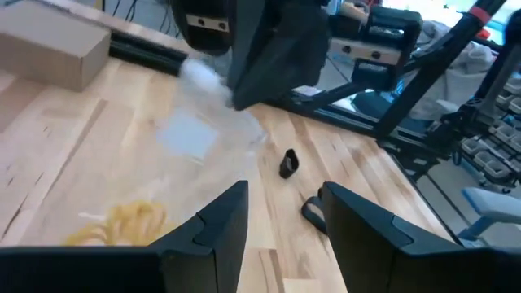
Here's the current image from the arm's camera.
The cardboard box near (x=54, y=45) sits 34.7 cm from the gripper's fingertips.
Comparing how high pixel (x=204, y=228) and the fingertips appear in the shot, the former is lower.
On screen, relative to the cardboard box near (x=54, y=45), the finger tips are lower.
